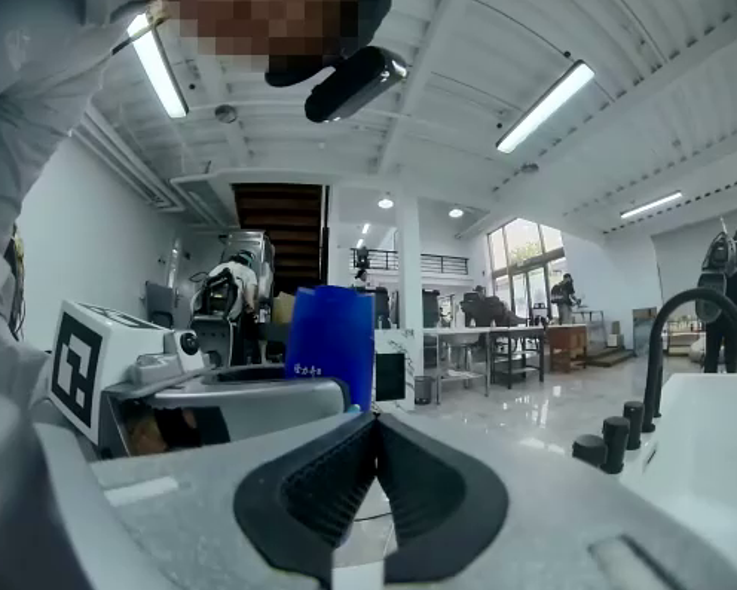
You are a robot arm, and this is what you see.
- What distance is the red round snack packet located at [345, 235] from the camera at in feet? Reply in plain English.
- I'd need a view that shows the red round snack packet, and this one doesn't.
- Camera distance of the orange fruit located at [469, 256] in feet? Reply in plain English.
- This photo doesn't show any orange fruit.
